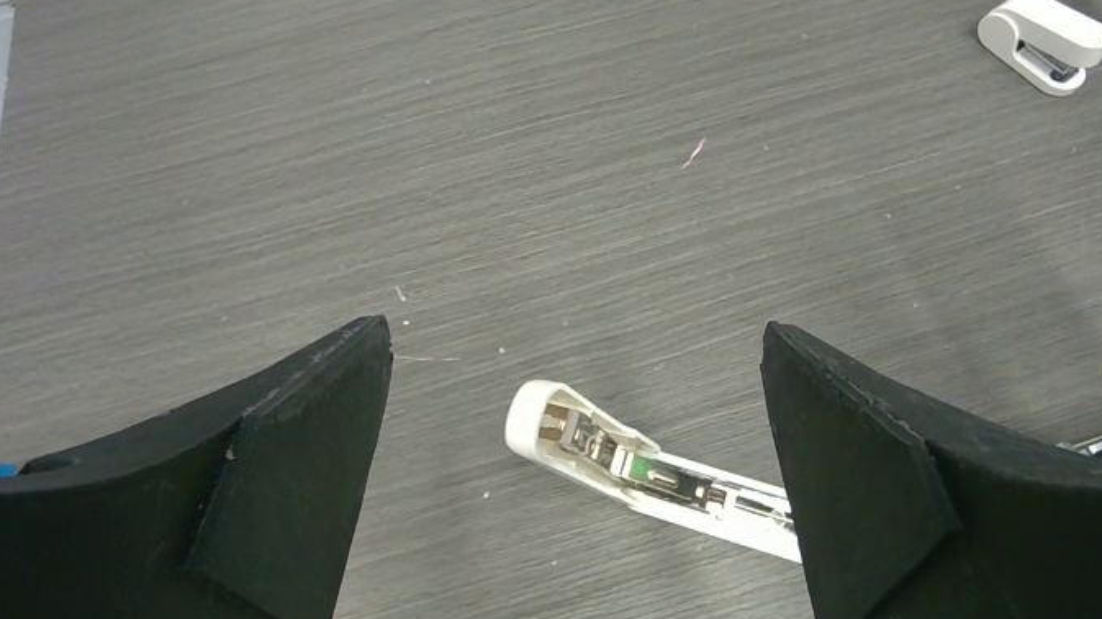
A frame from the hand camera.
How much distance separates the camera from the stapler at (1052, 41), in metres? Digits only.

0.396

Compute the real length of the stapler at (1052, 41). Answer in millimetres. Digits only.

59

